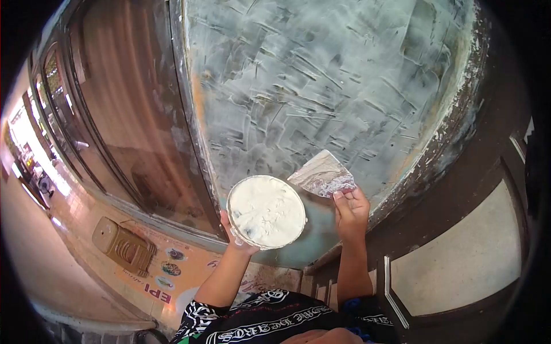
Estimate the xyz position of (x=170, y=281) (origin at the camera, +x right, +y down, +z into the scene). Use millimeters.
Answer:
(-910, 982, 1223)

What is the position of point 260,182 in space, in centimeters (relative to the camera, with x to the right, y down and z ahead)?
(-1.8, 1.5, 36.7)

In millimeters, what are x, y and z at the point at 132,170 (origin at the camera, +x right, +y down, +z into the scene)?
(-1186, -43, 1200)

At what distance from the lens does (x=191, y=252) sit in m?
1.488

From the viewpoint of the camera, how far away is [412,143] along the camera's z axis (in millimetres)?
316

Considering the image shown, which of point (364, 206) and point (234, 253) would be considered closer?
point (364, 206)

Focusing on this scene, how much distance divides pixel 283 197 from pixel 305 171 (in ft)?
0.254

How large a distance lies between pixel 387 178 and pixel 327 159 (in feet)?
0.931

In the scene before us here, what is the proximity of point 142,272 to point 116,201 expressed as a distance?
0.717 metres

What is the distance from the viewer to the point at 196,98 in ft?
1.162

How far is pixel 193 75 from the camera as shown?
309mm

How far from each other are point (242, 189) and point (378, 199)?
1.420 feet

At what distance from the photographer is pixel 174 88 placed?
0.344 meters

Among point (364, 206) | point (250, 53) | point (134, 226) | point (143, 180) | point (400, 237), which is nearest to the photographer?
point (250, 53)

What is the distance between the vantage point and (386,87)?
0.816 feet

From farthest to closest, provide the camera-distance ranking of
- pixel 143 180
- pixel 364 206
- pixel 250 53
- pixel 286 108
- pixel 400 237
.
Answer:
pixel 143 180
pixel 400 237
pixel 286 108
pixel 364 206
pixel 250 53

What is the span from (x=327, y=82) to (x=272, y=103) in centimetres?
11.7

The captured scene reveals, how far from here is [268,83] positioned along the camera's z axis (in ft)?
1.004

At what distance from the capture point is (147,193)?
4.637 feet

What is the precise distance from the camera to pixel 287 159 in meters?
0.445

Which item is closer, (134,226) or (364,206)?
(364,206)

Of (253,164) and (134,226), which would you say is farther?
(134,226)

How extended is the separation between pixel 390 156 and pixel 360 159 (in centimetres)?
8.5
